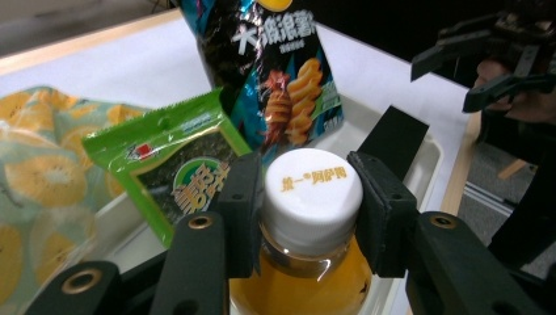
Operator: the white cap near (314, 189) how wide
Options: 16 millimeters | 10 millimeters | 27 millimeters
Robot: 27 millimeters
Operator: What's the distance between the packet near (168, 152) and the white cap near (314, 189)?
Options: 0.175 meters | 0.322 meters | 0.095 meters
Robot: 0.175 meters
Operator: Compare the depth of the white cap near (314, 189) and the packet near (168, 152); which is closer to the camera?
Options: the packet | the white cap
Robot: the white cap
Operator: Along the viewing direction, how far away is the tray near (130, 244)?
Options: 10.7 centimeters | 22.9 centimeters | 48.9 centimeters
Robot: 22.9 centimeters
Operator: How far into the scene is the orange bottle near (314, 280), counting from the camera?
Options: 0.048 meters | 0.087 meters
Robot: 0.087 meters
